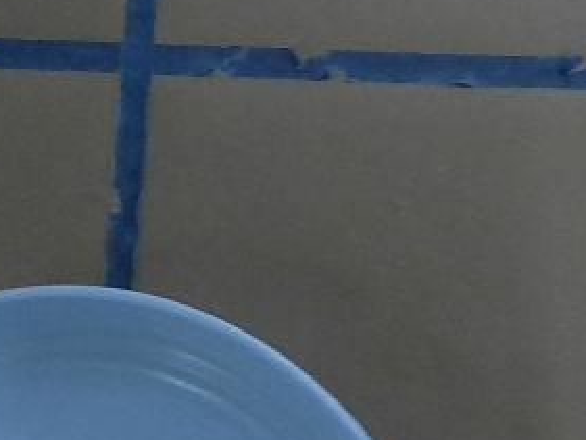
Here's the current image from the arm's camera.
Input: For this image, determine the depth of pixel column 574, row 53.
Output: The camera is 28.3 cm from pixel column 574, row 53.
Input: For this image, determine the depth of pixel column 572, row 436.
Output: The camera is 27.0 cm from pixel column 572, row 436.
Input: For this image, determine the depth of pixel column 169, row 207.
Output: The camera is 28.2 cm from pixel column 169, row 207.
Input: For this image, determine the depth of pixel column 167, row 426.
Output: The camera is 27.1 cm from pixel column 167, row 426.
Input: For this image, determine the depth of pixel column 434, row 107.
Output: The camera is 28.3 cm from pixel column 434, row 107.
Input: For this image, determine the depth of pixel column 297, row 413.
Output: The camera is 26.0 cm from pixel column 297, row 413.
